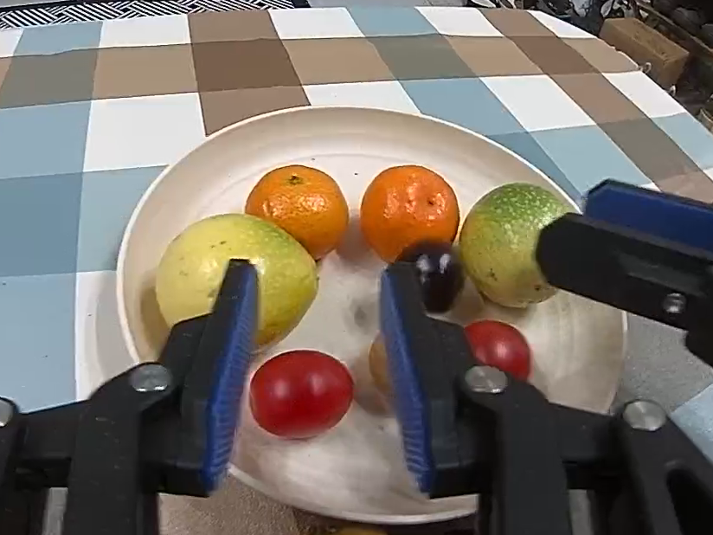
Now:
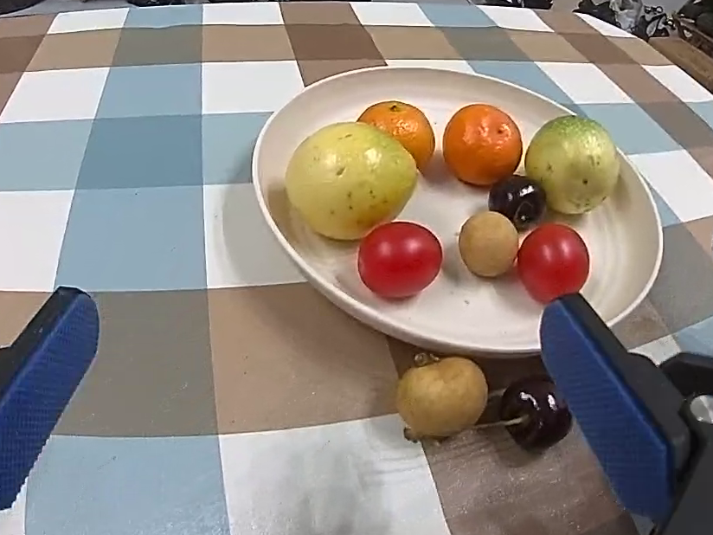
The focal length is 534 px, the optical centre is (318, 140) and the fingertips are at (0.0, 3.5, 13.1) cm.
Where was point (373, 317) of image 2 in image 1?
[257, 484]
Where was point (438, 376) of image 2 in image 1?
out of view
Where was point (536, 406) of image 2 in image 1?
out of view
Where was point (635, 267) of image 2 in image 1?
[594, 368]
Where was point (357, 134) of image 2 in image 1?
[234, 240]
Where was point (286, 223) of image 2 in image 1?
[157, 345]
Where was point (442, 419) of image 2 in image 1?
out of view
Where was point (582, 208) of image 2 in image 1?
[528, 302]
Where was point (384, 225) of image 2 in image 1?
[274, 357]
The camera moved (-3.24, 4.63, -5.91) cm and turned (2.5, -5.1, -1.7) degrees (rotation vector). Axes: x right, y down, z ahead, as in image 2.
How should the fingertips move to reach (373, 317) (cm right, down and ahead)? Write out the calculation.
Match in image 1: (257, 484)
Lens distortion: too large to triangulate
Depth by eye ~ 19.7 cm
Right of the camera ~ 2.1 cm
Down from the camera ~ 6.8 cm
From the fingertips = (right, down, depth) - fingertips = (2.1, 6.8, 19.7) - (0.0, 3.5, 13.1) = (2.1, 3.3, 6.6) cm
Between the fingers? no
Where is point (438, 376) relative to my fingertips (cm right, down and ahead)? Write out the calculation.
Match in image 1: out of view, so can't triangulate
Depth by eye ~ 17.9 cm
Right of the camera ~ 4.4 cm
Down from the camera ~ 8.7 cm
From the fingertips = (right, down, depth) - fingertips = (4.4, 8.7, 17.9) - (0.0, 3.5, 13.1) = (4.4, 5.2, 4.8) cm
Between the fingers? no
